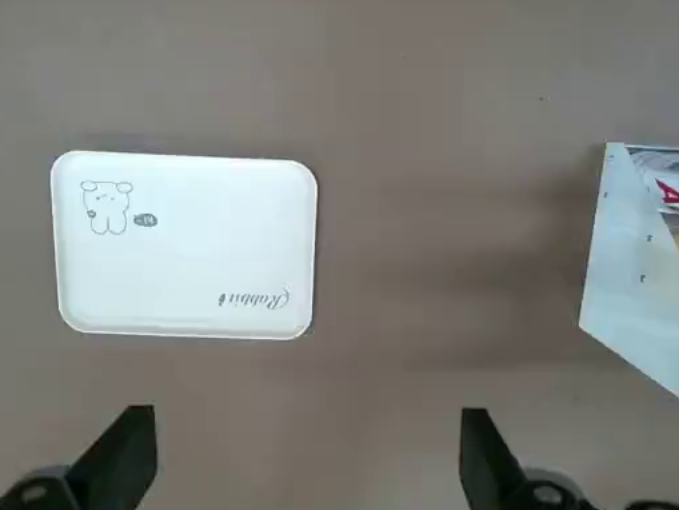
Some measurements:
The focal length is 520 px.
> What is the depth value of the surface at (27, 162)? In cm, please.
59 cm
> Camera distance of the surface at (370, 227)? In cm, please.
63 cm
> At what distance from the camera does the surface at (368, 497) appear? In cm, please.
71 cm
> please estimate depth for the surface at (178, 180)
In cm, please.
61 cm
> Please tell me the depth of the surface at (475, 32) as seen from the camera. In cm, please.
59 cm
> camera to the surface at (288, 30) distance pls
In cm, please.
57 cm
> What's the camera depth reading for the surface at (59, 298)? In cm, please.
63 cm
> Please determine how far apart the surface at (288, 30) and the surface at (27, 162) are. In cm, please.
34 cm
